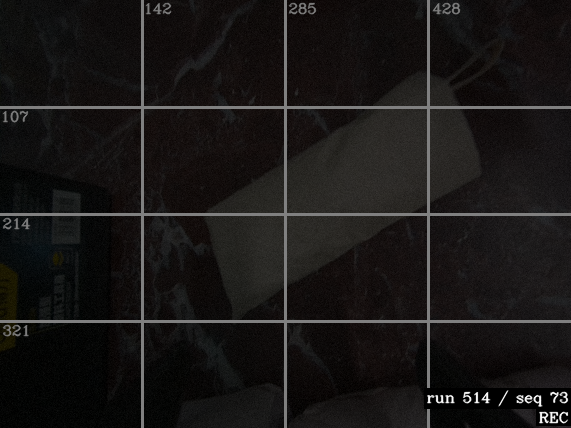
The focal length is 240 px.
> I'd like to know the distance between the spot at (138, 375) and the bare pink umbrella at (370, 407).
20 centimetres
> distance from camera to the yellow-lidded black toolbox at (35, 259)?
20 centimetres
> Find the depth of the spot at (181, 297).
22 centimetres
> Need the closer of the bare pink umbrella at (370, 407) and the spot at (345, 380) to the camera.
The bare pink umbrella at (370, 407)
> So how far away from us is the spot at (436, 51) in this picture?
16 centimetres
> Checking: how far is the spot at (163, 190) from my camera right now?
24 centimetres
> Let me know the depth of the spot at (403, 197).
13 centimetres
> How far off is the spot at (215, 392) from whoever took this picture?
19 centimetres
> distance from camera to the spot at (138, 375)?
22 centimetres
